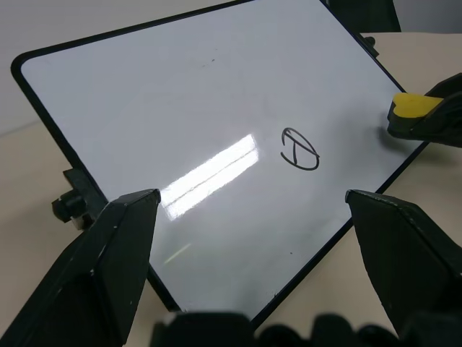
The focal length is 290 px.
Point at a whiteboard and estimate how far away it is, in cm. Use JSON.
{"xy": [180, 108], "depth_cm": 18.7}
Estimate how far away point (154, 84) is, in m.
0.187
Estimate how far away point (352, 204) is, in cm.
10.6
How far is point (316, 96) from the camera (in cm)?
23.4
